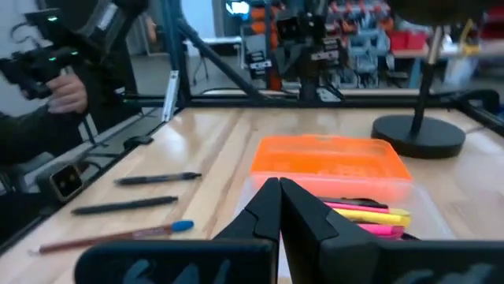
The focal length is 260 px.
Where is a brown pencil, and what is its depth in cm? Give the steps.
Location: (181, 226)
Opposite edges: (29, 253), (193, 224)
Span in the image = sqrt((193 - 29)**2 + (253 - 224)**2) = 167 px
True span ~ 18.4 cm
Distance = focal length * true span / span in the image = 260 * 18.4 / 167 = 28.6 cm
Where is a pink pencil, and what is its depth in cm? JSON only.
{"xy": [350, 206], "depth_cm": 30.3}
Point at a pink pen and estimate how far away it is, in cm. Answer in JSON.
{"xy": [386, 232], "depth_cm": 25.7}
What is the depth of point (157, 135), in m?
0.565
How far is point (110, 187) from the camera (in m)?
0.394
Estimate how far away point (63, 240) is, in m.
0.302
